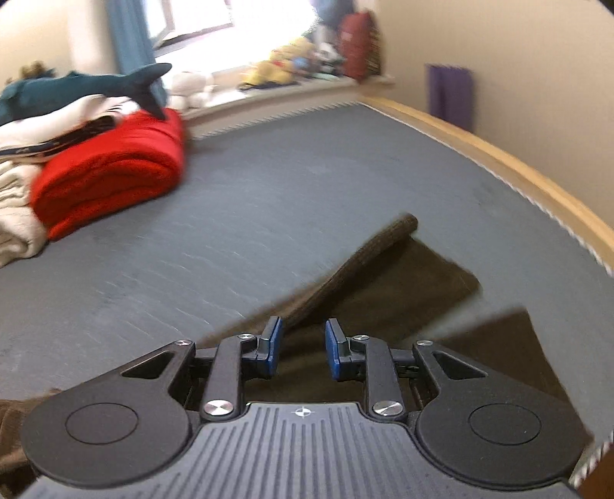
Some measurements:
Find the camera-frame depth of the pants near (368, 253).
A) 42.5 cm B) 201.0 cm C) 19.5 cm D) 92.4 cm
A
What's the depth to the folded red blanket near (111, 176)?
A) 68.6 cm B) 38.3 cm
A
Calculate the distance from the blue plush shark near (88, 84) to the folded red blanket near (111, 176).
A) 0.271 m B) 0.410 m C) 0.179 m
B
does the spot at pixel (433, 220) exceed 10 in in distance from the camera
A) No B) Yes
B
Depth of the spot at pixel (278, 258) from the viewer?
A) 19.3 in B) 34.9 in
A
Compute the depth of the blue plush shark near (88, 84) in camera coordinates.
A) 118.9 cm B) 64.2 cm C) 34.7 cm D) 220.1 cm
B
